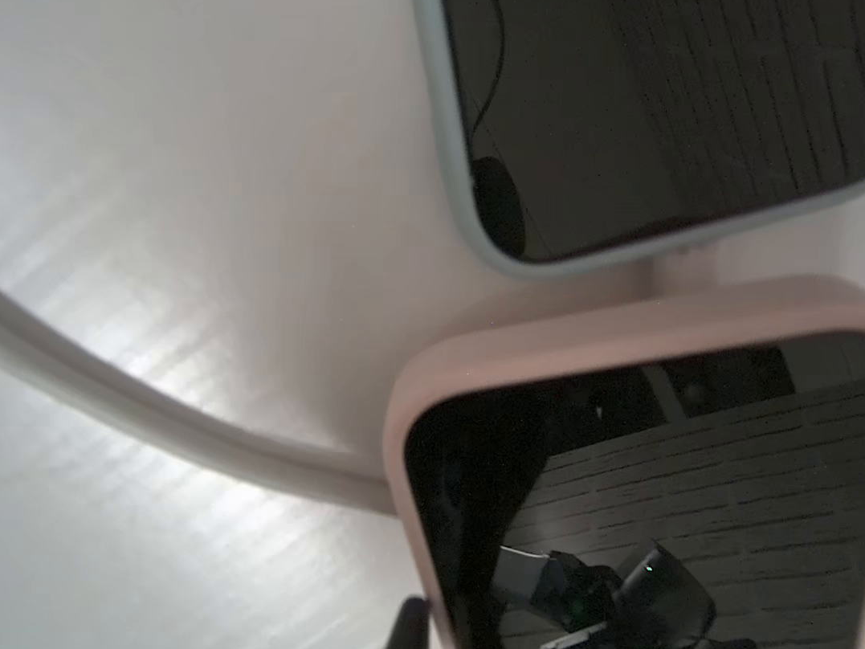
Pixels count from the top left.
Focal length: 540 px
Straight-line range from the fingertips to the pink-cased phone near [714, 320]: 2.5 in.
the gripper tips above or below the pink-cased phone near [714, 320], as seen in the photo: Below.
